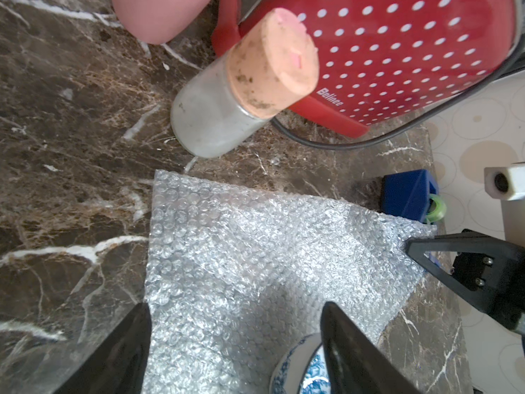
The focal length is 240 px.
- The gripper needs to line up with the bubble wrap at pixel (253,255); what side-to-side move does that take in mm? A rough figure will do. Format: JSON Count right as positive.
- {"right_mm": 18}
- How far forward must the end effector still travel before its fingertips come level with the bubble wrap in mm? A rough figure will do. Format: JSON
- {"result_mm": 115}
